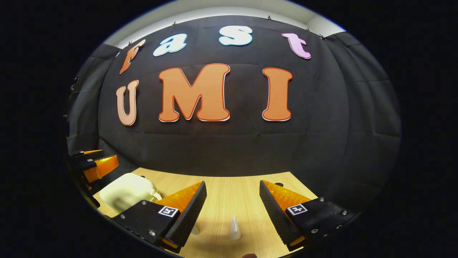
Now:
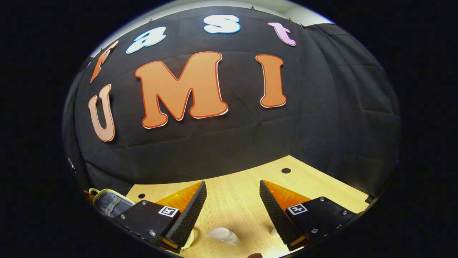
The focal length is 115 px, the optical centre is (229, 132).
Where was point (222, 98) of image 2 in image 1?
[226, 106]
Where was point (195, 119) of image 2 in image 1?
[201, 121]
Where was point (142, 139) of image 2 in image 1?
[156, 129]
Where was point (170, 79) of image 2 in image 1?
[185, 85]
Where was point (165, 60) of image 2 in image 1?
[183, 67]
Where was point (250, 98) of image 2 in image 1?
[252, 109]
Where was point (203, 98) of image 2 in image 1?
[209, 104]
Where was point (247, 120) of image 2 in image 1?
[246, 129]
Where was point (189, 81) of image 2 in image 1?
[200, 88]
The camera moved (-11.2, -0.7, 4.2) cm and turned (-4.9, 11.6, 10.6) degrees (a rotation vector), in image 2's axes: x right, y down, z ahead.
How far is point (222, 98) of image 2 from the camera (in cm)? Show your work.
Match in image 1: (226, 106)
Lens distortion: too large to triangulate
Depth by eye ≈ 42.4 cm
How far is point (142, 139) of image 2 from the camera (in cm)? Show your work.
Match in image 1: (156, 129)
Lens distortion: too large to triangulate
Depth by eye ≈ 38.4 cm
